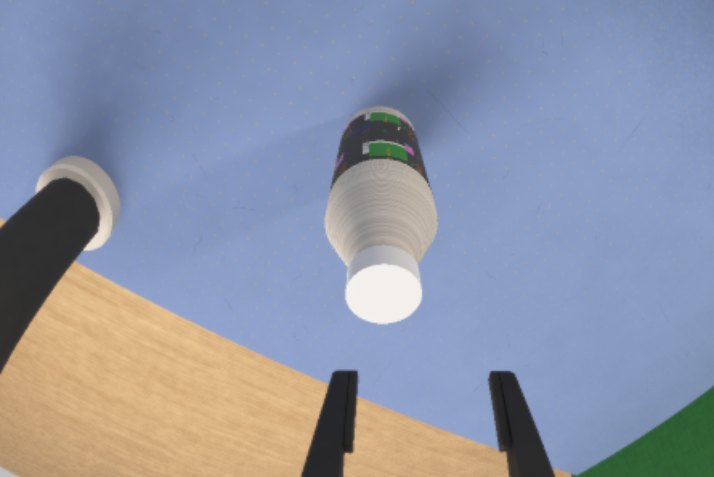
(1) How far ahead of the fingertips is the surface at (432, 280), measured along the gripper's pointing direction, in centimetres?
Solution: Around 22.4cm
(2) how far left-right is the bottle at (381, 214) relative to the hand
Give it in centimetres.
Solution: Left: 1.5cm
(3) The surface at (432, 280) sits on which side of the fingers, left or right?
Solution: Right
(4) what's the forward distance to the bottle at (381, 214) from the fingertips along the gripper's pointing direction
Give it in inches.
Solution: Around 3.1in
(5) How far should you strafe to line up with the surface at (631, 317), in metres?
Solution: Right: 0.263m
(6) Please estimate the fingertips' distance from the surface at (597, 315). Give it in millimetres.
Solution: Around 374mm
